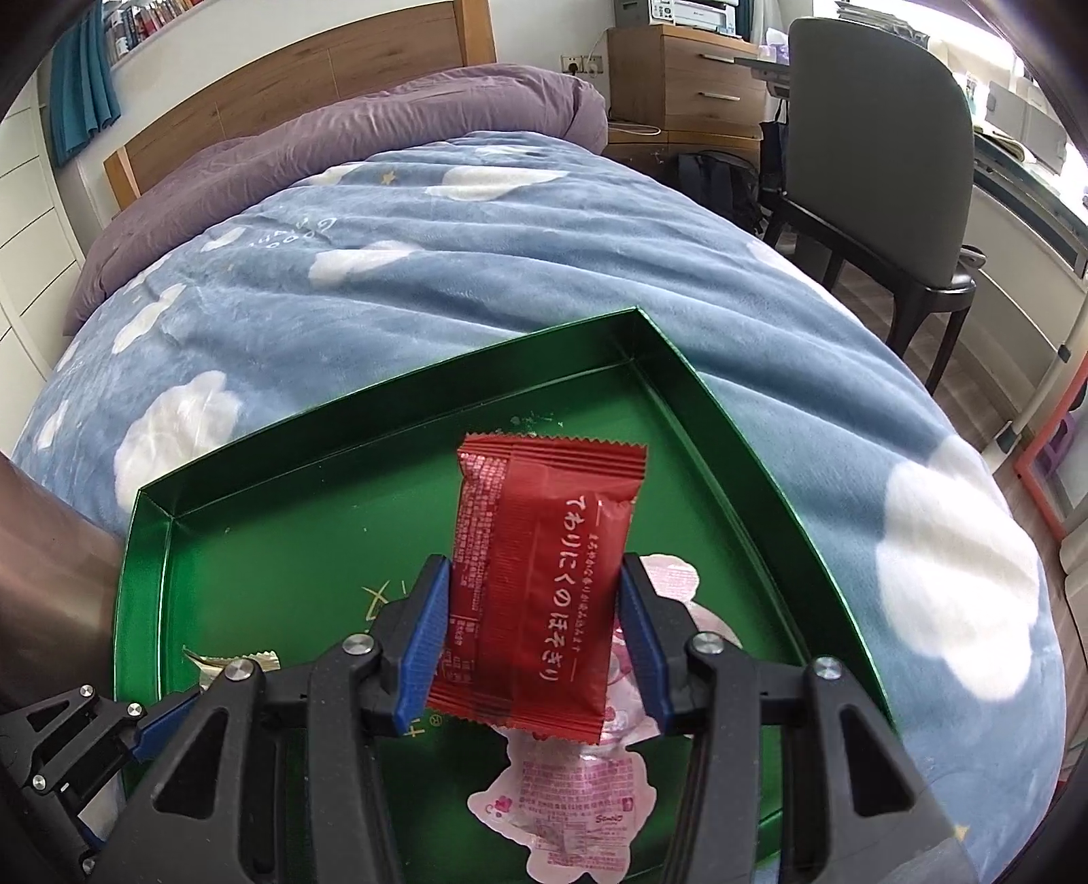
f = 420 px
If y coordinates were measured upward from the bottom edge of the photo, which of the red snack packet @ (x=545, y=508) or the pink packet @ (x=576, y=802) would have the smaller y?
The pink packet.
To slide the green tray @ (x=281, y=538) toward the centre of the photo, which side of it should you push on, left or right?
Left.
